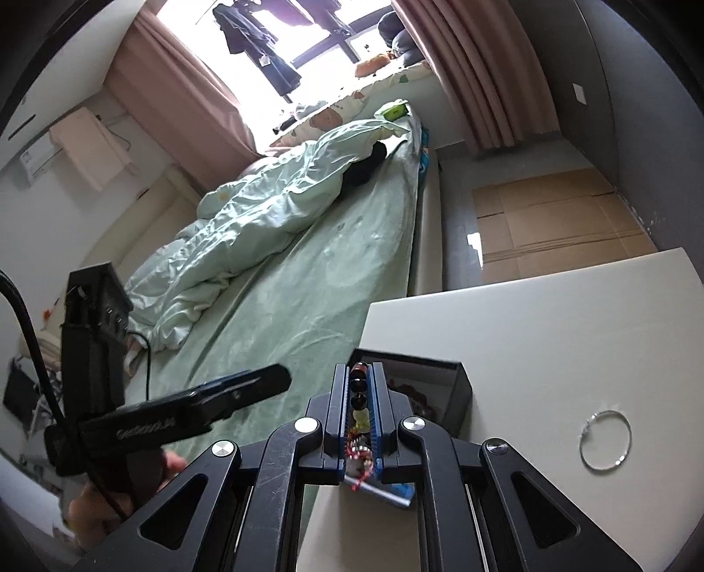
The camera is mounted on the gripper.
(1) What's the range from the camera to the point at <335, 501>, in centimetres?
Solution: 21.1
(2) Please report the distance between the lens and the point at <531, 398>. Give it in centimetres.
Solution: 18.2
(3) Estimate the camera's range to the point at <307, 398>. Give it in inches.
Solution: 12.4
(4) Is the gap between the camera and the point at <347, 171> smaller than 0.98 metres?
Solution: yep
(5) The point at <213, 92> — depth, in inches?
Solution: 46.5
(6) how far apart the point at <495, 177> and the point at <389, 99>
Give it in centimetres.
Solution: 74.2
